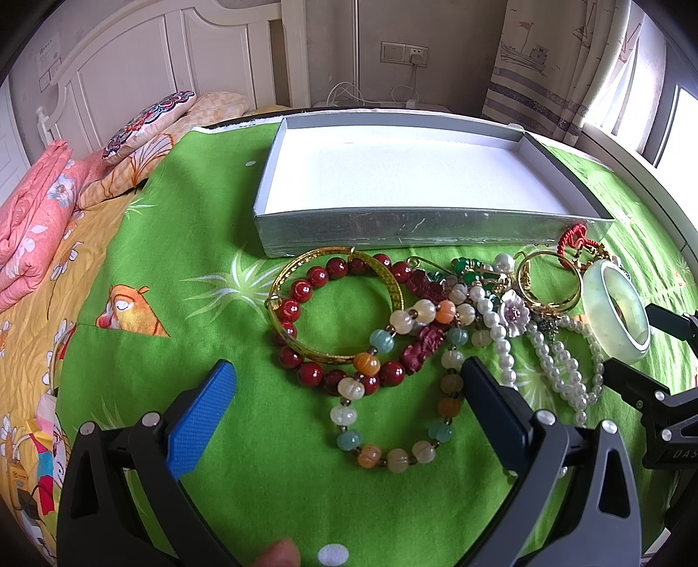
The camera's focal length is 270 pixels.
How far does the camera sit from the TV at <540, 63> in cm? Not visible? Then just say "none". none
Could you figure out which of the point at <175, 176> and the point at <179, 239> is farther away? the point at <175, 176>
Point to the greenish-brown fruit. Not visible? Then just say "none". none
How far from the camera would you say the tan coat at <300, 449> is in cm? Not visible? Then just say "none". none
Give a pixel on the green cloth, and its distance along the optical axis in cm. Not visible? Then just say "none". <182, 245>, 16.2 centimetres
